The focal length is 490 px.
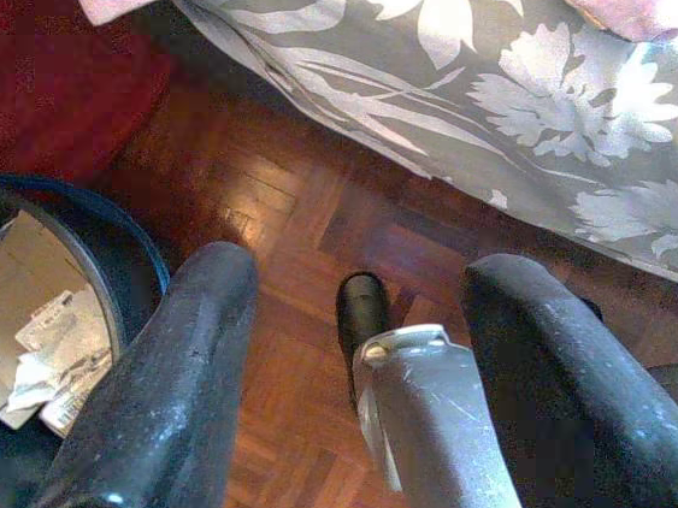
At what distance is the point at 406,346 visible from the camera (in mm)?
320

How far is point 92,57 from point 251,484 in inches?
21.72

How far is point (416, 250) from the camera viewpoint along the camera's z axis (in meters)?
0.639

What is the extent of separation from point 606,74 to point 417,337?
18.7 cm

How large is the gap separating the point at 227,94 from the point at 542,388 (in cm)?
61.8

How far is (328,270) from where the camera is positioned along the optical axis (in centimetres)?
64.3

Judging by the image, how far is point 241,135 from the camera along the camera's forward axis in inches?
24.72

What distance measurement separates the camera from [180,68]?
60.8 cm

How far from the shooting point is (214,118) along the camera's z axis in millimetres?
624

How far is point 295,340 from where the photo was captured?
0.648m

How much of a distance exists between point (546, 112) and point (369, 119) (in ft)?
0.392

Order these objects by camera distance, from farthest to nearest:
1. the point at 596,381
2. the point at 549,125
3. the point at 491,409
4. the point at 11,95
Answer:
the point at 11,95 > the point at 549,125 > the point at 491,409 > the point at 596,381

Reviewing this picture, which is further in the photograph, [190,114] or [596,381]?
[190,114]

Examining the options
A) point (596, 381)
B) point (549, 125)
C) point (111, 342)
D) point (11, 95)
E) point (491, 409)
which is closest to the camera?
point (596, 381)

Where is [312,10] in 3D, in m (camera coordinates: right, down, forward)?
(-0.013, -0.120, 0.237)

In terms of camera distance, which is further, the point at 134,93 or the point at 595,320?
the point at 134,93

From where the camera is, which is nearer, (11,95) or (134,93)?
(11,95)

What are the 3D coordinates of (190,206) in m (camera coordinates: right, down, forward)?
(-0.195, -0.063, 0.639)

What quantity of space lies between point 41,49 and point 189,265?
428 millimetres

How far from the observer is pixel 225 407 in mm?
71

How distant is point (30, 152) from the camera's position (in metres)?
0.464

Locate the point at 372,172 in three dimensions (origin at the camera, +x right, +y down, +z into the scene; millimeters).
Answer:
(43, -105, 634)

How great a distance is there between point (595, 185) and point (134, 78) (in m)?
0.463
